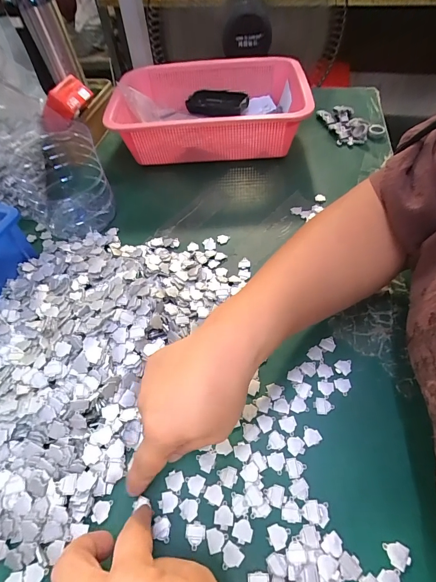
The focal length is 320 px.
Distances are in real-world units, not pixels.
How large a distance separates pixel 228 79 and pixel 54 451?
622mm

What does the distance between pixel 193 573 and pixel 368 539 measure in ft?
0.419

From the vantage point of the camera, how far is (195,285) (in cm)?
35.0

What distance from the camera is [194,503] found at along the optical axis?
0.796 ft

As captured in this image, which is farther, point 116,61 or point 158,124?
point 116,61

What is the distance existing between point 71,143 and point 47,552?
0.428m

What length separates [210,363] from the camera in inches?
8.38

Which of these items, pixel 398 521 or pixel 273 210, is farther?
pixel 273 210

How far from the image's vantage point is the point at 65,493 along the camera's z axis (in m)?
0.243

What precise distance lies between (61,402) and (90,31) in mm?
1583

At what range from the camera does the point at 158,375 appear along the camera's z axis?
0.746ft

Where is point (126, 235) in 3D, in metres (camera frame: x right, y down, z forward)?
(-0.123, -0.074, 0.432)

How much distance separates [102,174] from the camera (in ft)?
1.420

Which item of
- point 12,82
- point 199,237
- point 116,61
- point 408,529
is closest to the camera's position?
point 408,529

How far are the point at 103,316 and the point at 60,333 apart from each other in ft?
0.144

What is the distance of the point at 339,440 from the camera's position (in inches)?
10.30

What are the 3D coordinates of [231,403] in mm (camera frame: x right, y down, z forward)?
(9, 73, 209)

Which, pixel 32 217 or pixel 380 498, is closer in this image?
pixel 380 498

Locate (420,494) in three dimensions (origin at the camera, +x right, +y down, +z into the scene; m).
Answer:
(0.149, 0.149, 0.237)

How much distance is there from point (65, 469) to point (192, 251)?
0.841 ft

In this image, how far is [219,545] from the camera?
226mm

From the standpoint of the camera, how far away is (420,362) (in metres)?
0.224

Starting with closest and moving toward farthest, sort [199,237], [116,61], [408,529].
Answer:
[408,529] < [199,237] < [116,61]
